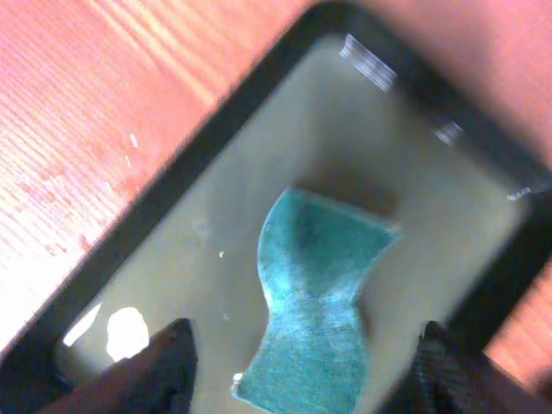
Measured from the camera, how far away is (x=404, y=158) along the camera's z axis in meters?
0.226

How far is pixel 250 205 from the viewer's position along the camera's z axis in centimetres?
22.4

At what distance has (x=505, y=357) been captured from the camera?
225 millimetres

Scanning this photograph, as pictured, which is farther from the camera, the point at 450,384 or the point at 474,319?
the point at 474,319

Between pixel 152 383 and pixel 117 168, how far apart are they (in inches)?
6.96

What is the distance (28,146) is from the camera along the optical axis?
0.738ft

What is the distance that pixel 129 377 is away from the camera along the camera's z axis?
0.066m

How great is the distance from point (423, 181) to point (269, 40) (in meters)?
0.129

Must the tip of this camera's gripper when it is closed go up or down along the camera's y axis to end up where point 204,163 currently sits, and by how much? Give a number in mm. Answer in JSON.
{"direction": "up", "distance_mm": 59}

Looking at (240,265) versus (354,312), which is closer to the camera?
(354,312)

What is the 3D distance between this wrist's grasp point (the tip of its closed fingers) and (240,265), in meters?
0.130

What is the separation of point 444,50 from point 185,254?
206 millimetres

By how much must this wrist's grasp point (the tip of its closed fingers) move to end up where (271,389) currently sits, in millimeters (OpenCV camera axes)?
(-9, 60, 97)

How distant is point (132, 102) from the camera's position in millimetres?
227

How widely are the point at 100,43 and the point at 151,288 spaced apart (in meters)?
0.147

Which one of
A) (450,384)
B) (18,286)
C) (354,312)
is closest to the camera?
(450,384)

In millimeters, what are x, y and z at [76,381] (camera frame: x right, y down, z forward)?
(-111, 98, 217)

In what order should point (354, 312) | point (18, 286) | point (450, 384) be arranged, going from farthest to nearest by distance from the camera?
point (18, 286) → point (354, 312) → point (450, 384)

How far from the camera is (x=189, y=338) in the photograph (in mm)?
93

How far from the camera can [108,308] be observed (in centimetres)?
21.9

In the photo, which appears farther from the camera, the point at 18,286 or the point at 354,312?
the point at 18,286

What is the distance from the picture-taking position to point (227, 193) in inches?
8.79

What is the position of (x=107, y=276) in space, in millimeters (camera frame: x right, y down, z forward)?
(-93, 39, 216)

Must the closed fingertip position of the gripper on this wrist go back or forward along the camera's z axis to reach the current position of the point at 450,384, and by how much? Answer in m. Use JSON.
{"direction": "back", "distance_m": 0.022}

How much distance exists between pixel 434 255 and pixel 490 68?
12.8 cm

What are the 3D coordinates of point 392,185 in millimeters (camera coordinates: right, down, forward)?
(72, -13, 226)
